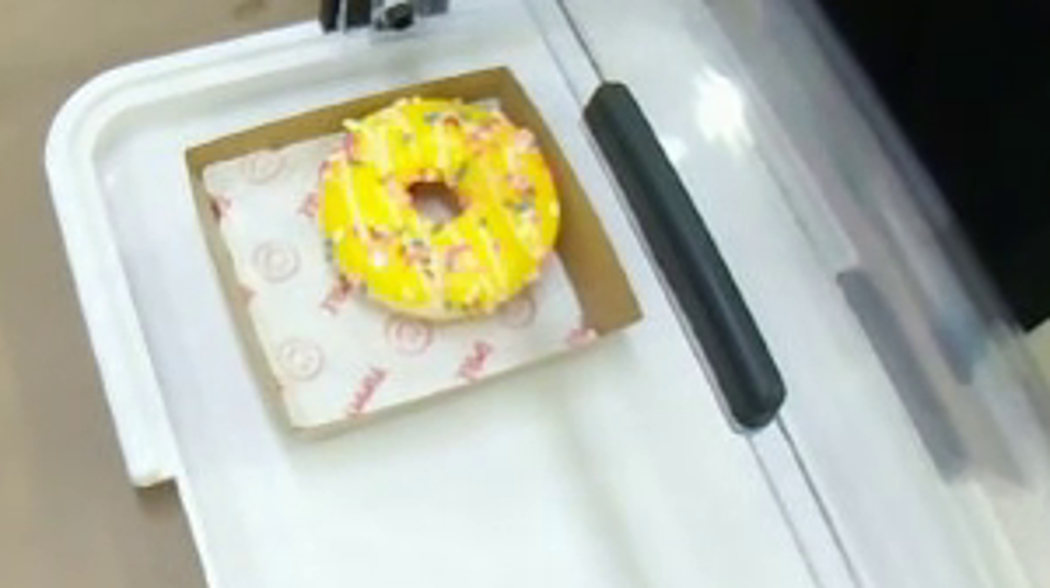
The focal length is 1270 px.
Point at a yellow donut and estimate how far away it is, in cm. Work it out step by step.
Position in the image: (425, 267)
Opposite edges: (320, 208), (558, 208)
Size in pixels = 558 - 320 = 238 px
Real size ≈ 9.3 cm
Depth = focal length * real size / size in pixels = 1270 * 9.3 / 238 = 49.6 cm
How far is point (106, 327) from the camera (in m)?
0.458
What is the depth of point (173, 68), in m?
0.513
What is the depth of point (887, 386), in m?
0.309
